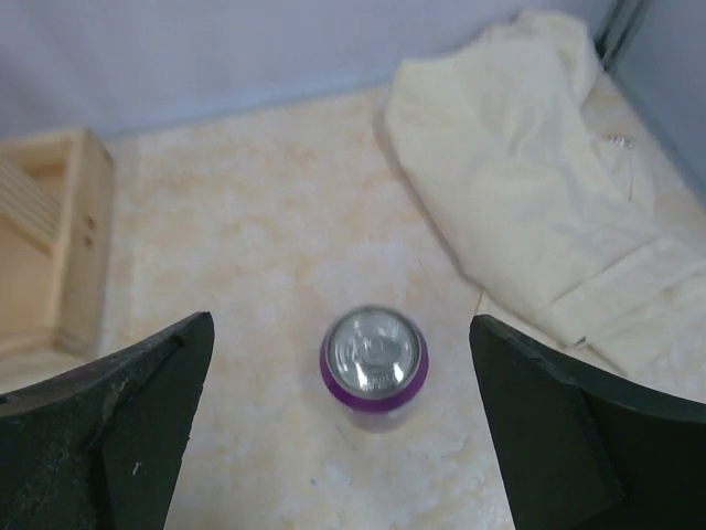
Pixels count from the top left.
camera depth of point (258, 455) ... 32.7 cm
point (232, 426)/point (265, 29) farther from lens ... point (265, 29)
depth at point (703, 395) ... 32.7 cm
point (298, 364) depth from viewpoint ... 35.8 cm
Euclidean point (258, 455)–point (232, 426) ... 3.1 cm
